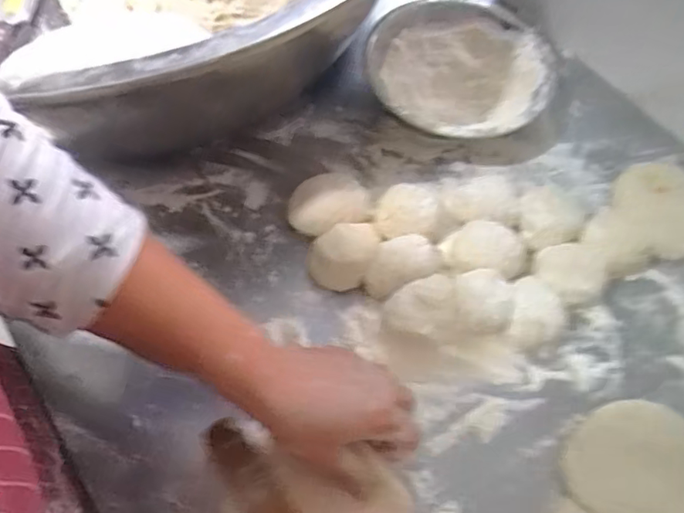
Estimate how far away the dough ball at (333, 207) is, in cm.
47.3
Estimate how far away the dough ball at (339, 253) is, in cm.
45.1
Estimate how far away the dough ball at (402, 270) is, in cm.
44.6
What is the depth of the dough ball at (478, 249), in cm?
45.2
